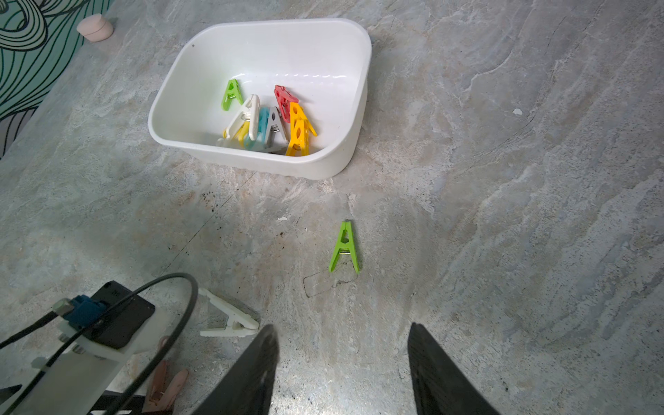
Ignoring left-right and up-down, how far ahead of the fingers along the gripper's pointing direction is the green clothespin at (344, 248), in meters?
0.126

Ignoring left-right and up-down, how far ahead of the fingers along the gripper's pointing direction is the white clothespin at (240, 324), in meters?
0.096

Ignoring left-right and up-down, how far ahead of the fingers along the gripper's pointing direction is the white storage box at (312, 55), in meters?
0.287

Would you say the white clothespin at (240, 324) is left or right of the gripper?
left

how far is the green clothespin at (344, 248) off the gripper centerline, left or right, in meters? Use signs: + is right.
0.005

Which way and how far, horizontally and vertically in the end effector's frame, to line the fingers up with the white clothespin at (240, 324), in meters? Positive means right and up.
-0.099, -0.117

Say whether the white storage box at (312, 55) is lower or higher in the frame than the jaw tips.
higher

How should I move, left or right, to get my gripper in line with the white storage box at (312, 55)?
left

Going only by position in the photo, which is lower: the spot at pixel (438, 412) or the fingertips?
the spot at pixel (438, 412)

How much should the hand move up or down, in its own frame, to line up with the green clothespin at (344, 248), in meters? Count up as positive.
-0.051

